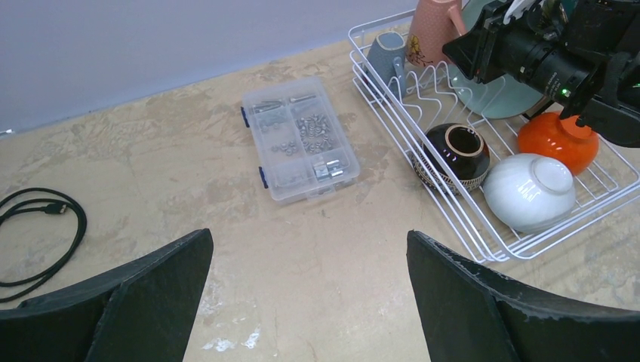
**so is the white bowl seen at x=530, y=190 left of the tool tip or what
Format: JSON**
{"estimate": false}

**Measure how far the mug seen at x=385, y=56 is from the gripper's fingertips. (in centimetres) Format: JSON**
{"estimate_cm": 41.9}

**How far off is the white bowl from whoever took this picture? (in centimetres) Format: JSON**
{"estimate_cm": 41.8}

